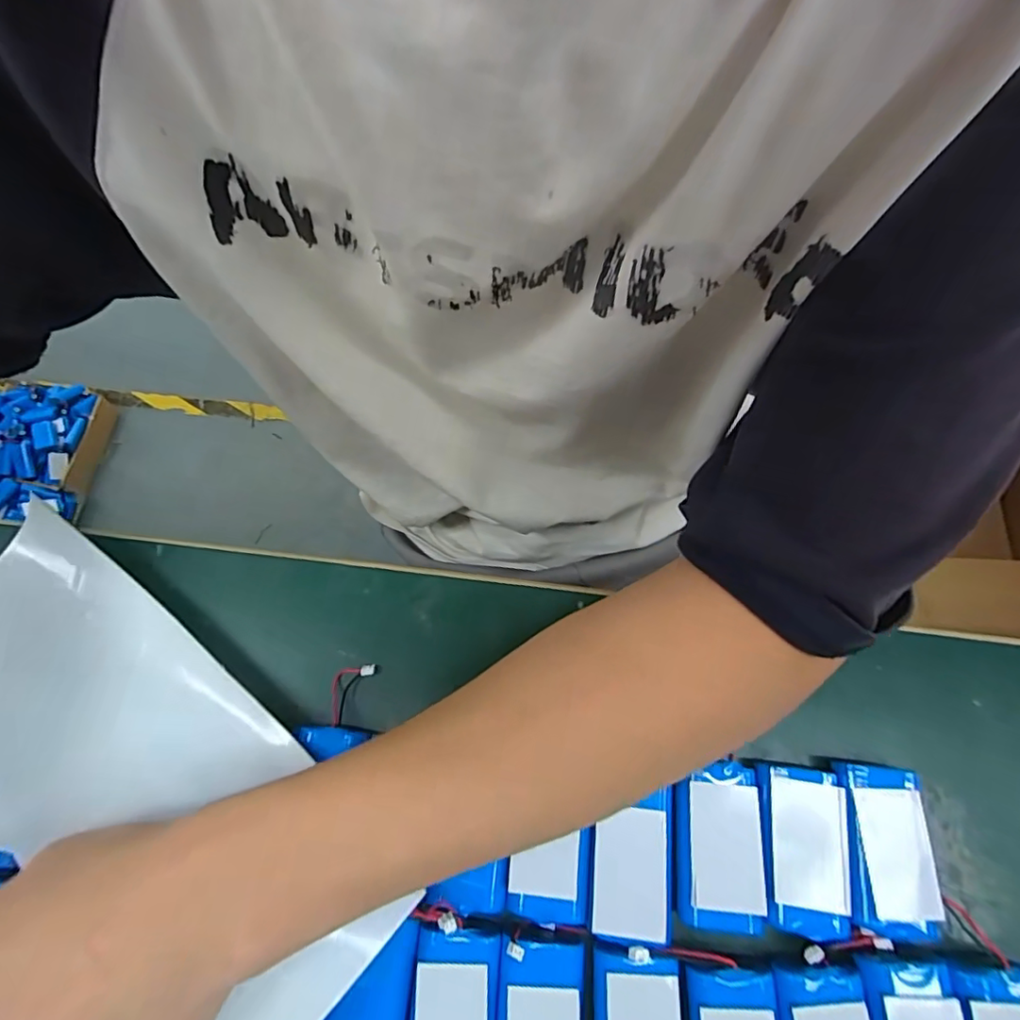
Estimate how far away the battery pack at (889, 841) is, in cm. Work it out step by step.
Opposite edges: (876, 764), (904, 942)
True span ≈ 8.1 cm
Apparent span = √((904 − 876)² + (942 − 764)²) = 180 px
Focal length ≈ 550 px
Depth = focal length × true span / apparent span = 550 × 8.1 / 180 = 24.8 cm
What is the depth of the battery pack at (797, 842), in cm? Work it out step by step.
Opposite edges: (800, 766), (817, 943)
True span ≈ 8.1 cm
Apparent span = √((817 − 800)² + (943 − 766)²) = 178 px
Depth = focal length × true span / apparent span = 550 × 8.1 / 178 = 25.0 cm
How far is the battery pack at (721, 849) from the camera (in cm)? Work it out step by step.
Opposite edges: (718, 762), (724, 934)
True span ≈ 7.8 cm
Apparent span = √((724 − 718)² + (934 − 762)²) = 172 px
Depth = focal length × true span / apparent span = 550 × 7.8 / 172 = 24.9 cm
